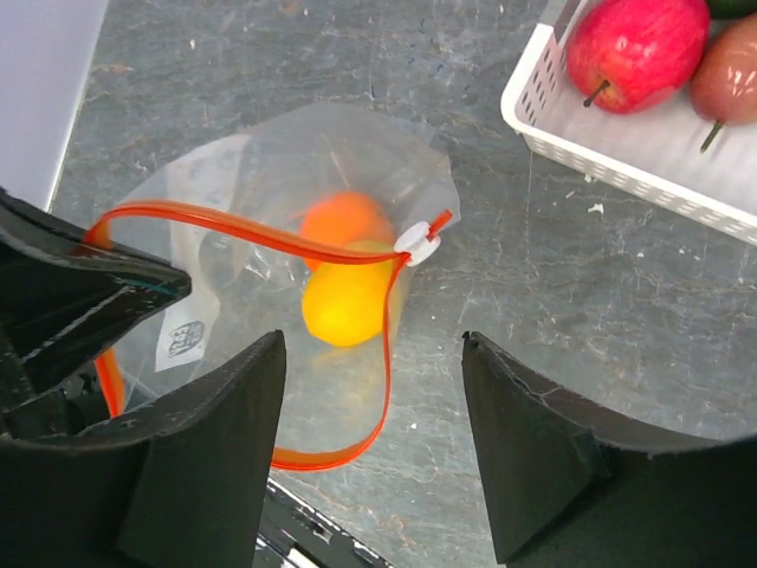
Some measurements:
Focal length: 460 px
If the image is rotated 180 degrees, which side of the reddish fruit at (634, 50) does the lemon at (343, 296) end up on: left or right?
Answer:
right
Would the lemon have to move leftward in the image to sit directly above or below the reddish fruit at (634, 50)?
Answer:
no
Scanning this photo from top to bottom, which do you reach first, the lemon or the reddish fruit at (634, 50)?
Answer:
the reddish fruit
